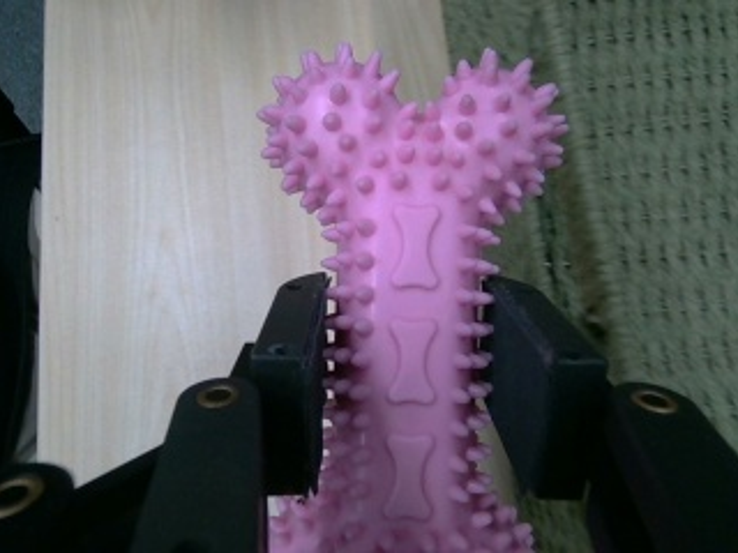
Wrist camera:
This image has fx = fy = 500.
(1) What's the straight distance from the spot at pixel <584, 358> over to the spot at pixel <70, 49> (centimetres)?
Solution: 34.6cm
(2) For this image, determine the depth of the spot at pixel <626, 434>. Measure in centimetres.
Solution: 6.3cm
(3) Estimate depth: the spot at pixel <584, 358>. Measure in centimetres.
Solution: 7.1cm
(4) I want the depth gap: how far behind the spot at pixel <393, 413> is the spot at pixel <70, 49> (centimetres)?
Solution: 21.5cm
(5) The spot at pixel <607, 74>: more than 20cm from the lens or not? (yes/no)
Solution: yes
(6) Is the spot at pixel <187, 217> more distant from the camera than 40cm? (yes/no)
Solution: no
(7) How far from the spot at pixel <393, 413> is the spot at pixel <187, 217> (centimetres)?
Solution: 22.2cm
